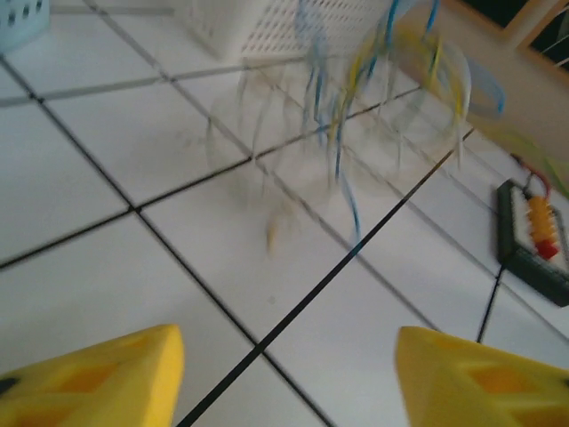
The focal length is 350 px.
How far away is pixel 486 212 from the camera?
14.20 inches

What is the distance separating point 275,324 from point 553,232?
303mm

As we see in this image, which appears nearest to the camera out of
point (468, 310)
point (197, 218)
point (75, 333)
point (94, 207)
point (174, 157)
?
point (75, 333)

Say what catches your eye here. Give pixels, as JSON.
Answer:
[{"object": "cables", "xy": [348, 92]}]

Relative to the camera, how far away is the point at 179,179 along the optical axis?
220 mm

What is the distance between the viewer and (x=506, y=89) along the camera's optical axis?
0.528 metres

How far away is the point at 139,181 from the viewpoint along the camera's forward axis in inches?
8.11

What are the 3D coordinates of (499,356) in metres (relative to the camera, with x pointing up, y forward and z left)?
(-0.029, 0.073, -0.045)

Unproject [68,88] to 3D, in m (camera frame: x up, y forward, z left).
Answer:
(0.084, 0.231, 0.142)

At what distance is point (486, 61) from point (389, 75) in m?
0.158

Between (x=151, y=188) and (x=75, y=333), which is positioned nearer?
(x=75, y=333)

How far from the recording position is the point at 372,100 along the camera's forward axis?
427 mm

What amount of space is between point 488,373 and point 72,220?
18.2cm

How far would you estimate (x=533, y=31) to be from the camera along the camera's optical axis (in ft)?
1.602

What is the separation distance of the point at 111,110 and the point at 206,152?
6.8cm

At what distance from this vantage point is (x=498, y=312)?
262mm

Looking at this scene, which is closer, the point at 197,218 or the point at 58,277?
the point at 58,277

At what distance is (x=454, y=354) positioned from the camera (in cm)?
7.4
